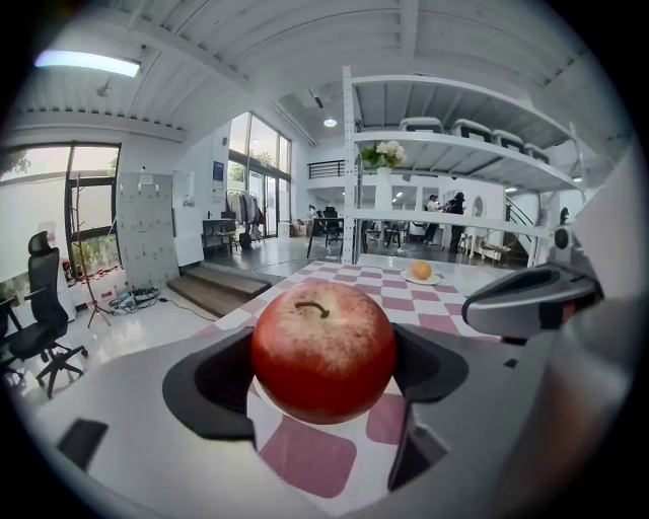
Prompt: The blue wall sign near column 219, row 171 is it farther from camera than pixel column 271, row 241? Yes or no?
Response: no

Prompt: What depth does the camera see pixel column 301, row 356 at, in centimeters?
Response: Roughly 6.5 centimeters from the viewpoint.

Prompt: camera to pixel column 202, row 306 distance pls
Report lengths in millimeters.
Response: Pixel column 202, row 306 sits about 1419 millimeters away.

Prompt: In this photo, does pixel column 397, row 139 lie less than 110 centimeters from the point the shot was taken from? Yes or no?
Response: yes

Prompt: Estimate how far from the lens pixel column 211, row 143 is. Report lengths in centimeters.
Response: I'd say 240.8 centimeters.

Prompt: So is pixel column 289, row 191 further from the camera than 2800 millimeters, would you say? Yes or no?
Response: yes

